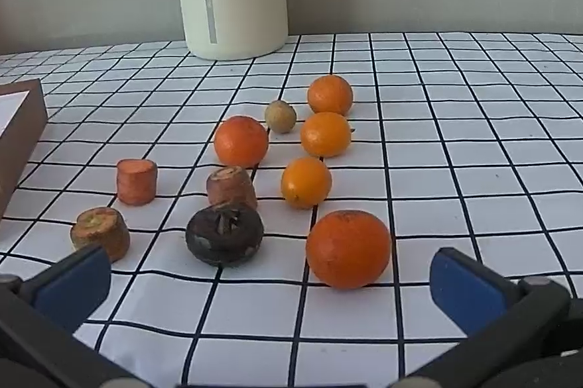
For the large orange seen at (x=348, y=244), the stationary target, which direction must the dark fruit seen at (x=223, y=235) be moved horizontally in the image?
right
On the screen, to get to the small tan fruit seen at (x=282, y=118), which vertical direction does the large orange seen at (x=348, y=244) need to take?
up
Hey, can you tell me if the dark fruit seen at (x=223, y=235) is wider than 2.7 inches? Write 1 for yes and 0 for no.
0
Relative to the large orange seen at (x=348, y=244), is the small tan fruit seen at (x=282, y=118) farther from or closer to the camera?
farther
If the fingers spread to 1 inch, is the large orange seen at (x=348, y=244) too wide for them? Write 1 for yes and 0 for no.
1
